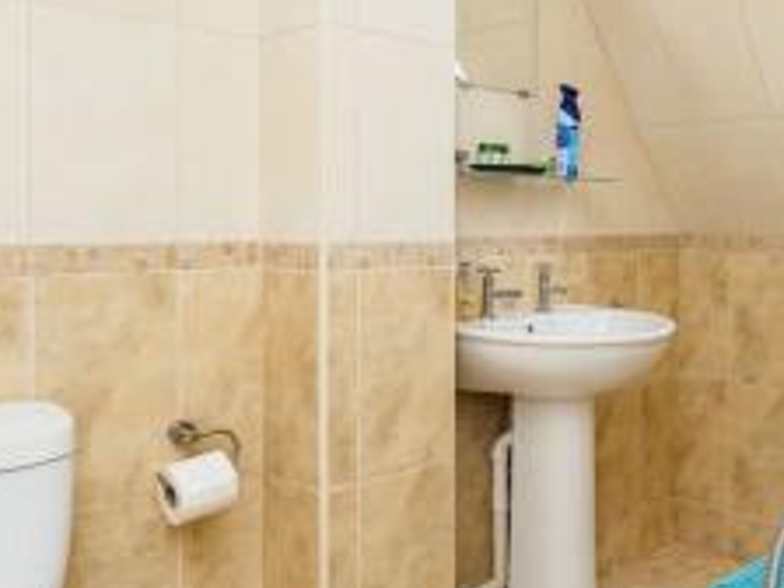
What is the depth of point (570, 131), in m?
2.486
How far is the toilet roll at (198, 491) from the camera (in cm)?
177.3
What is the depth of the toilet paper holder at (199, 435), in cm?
185.8
